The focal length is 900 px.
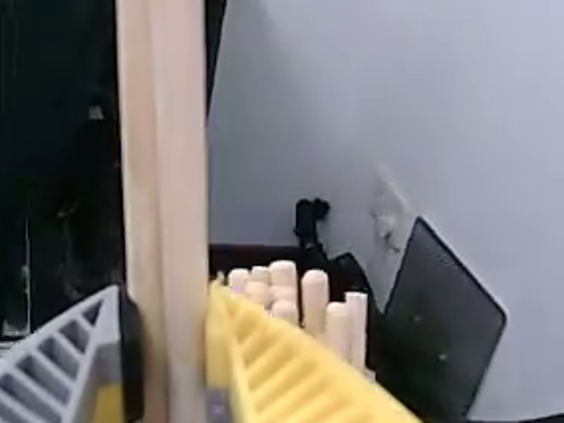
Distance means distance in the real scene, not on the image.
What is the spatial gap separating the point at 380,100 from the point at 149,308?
4.164 ft

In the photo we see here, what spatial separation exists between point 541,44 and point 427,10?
0.229 meters

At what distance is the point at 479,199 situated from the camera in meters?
1.172

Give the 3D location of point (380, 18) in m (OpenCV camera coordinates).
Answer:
(0.145, -0.285, 1.338)

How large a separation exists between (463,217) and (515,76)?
8.17 inches

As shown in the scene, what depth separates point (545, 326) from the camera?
1.080 metres

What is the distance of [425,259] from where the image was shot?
1324 mm

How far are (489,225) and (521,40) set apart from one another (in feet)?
0.762

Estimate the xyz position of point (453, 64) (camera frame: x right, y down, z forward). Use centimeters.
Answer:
(22.4, -19.3, 119.5)

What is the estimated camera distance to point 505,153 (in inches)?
44.04

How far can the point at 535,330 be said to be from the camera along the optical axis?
3.595 feet

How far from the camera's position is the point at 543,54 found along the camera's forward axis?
1.044m

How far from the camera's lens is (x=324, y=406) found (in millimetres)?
102

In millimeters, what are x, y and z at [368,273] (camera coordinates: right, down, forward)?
(135, 97, 1447)

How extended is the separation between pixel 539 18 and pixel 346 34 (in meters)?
0.425

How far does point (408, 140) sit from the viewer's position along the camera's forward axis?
1308 mm

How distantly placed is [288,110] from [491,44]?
20.30 inches

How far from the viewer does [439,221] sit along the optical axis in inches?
49.31
